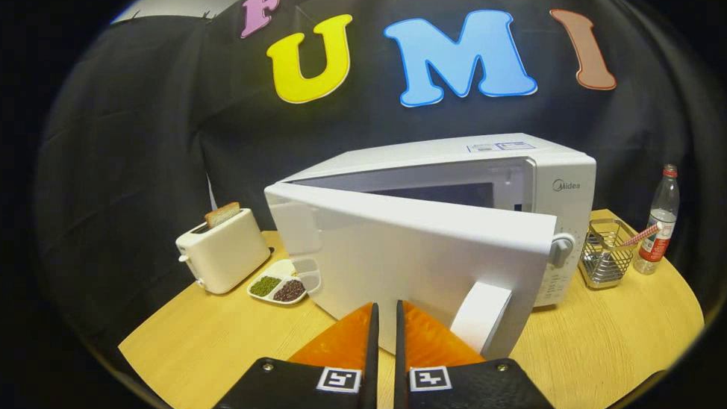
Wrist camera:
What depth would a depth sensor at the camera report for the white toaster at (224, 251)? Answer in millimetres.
498
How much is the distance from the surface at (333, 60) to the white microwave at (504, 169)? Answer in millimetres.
612
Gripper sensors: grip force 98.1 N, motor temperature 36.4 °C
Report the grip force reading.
98.1 N
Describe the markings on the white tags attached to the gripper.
They have black-and-white square patterns, like fiducial markers.
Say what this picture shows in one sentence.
A gripper with orange fingers is in front of an open white microwave on a wooden table, with a toaster, a divided dish, a wire basket and a bottle around it.
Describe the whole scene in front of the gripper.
A white microwave with its door open stands on a light wooden table, with a white toaster and a divided dish of small green and dark beans or grains to its left. To its right are a wire basket and a clear bottle with a red cap. Colorful letters hang on a black cloth backdrop, and two orange gripper fingers reach in from the bottom.
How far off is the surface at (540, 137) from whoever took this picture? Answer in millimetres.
453
